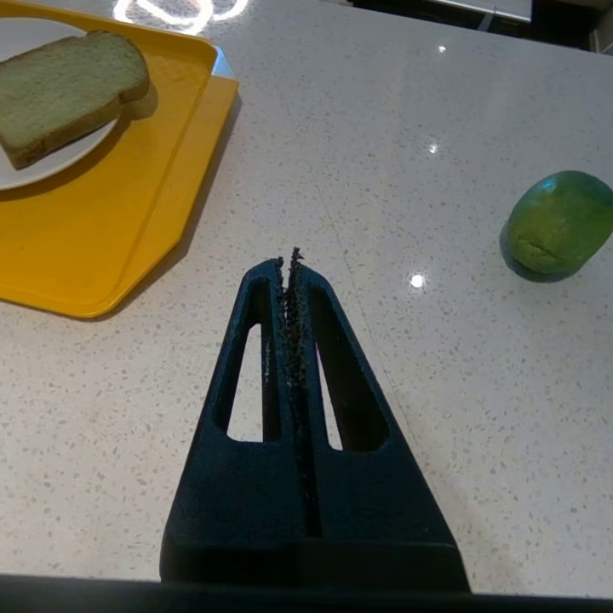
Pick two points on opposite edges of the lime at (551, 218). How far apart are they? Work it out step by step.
Real size ≈ 5.9 cm
Endpoints: (525, 192), (591, 258)
Apparent size = √((591 - 525)² + (258 - 192)²) = 93 px
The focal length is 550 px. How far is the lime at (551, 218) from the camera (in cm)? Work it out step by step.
Distance from the camera = focal length · real size / apparent size = 550 · 5.9 / 93 = 34.9 cm
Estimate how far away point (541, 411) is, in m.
0.337
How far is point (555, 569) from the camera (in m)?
0.292
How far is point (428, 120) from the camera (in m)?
0.461
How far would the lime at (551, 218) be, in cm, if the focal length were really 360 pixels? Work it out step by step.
Distance from the camera = focal length · real size / apparent size = 360 · 5.9 / 93 = 22.8 cm
